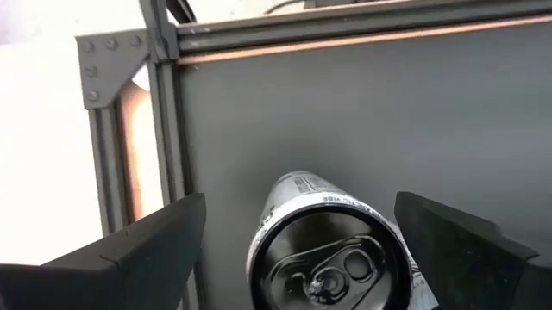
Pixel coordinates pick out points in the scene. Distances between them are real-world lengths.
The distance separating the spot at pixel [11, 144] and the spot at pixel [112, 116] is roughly 4 inches.
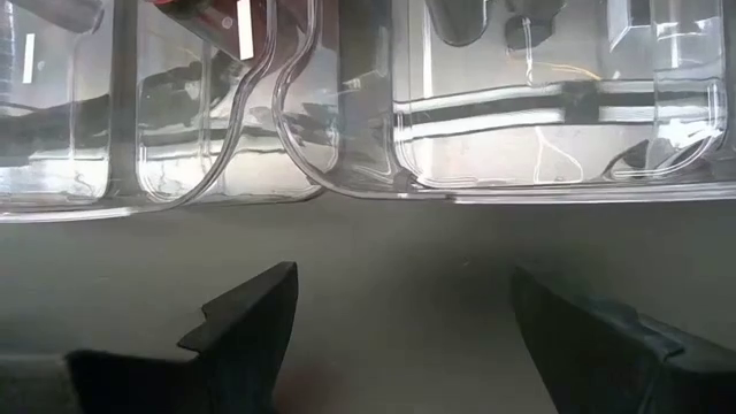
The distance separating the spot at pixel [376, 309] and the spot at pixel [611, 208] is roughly 5 inches.
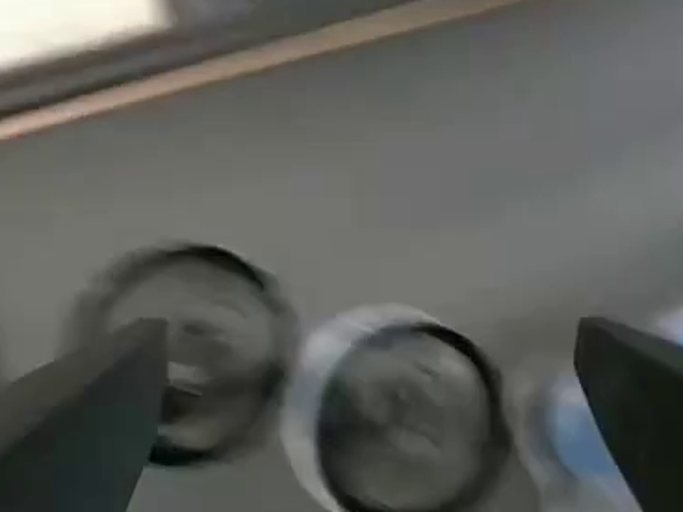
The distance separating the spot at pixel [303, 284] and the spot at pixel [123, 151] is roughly 4 inches.
